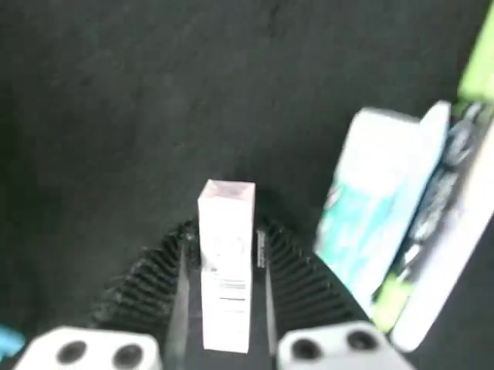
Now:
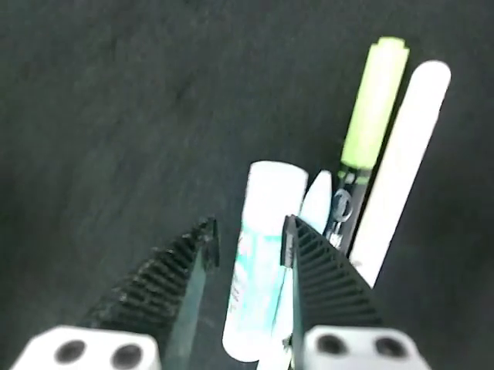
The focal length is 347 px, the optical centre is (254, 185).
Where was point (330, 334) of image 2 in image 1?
on the gripper
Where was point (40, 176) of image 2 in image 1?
[115, 92]
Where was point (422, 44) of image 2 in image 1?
out of view
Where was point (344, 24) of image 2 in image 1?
out of view
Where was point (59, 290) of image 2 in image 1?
[122, 226]
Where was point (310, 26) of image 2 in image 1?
out of view
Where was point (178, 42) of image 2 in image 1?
out of view
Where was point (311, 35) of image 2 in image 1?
out of view
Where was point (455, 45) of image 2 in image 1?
out of view
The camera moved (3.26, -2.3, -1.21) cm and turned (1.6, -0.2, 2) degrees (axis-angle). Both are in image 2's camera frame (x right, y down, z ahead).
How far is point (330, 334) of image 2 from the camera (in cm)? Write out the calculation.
In image 1: it moves with the camera, so can't triangulate
Depth ≈ 7.7 cm
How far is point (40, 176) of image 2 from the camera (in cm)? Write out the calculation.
In image 1: (115, 92)
Lens distortion: small
With the camera's turn undone = (115, 92) rotated by (-1.6, 0.2, -2) degrees = (114, 107)
Disparity in x = 114 − 40 = 74 px
Pixels from centre = 114 − 254 = -140 px
Depth = (focal length × move right − pixels from centre × move ahead) / disparity = (347 × 3.26 − (-140) × (-1.21)) / 74 = (1131.22 − 169.4) / 74 = 961.82 / 74 = 13.0 cm
